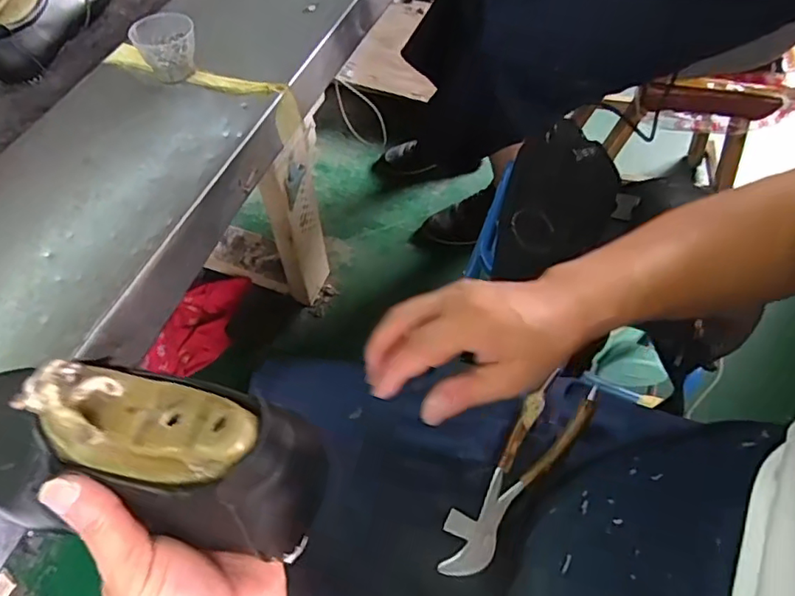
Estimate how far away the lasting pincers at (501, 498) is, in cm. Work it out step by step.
Edge pixels: (593, 385), (460, 576)
Physical span ~ 19.3 cm
Span in the image = sqrt((593 - 460)**2 + (576 - 385)**2) = 233 px
Focal length ~ 560 px
Distance = focal length * physical span / span in the image = 560 * 19.3 / 233 = 46.4 cm
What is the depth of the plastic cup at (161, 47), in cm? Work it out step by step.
Edge pixels: (165, 11), (165, 82)
Physical span ~ 7.6 cm
Span in the image = 82 - 11 = 71 px
Distance = focal length * physical span / span in the image = 560 * 7.6 / 71 = 59.9 cm
